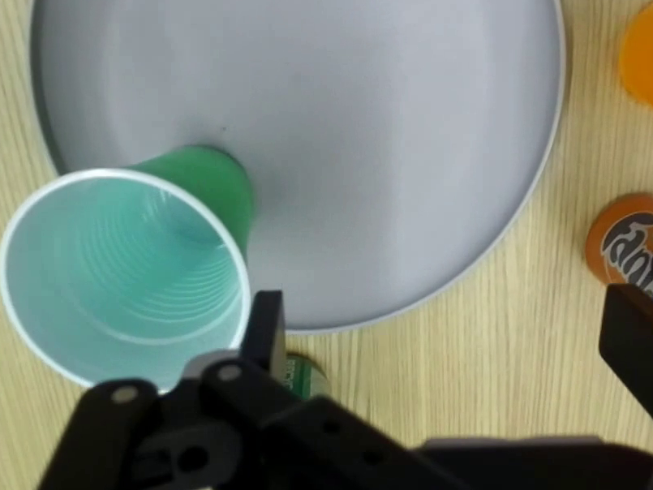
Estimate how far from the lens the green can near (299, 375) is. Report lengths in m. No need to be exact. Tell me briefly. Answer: About 0.34 m.
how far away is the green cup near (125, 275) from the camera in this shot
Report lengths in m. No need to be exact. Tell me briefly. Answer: Estimated at 0.27 m.
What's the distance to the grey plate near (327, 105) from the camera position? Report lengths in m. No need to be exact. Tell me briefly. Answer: Close to 0.31 m.
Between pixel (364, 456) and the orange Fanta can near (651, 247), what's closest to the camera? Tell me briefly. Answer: Pixel (364, 456) is nearer the lens.
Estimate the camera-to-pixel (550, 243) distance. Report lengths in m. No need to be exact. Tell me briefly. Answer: Looks like 0.34 m.
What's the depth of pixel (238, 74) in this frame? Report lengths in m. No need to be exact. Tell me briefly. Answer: It's roughly 0.31 m from the lens.
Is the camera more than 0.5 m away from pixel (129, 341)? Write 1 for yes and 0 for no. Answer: 0
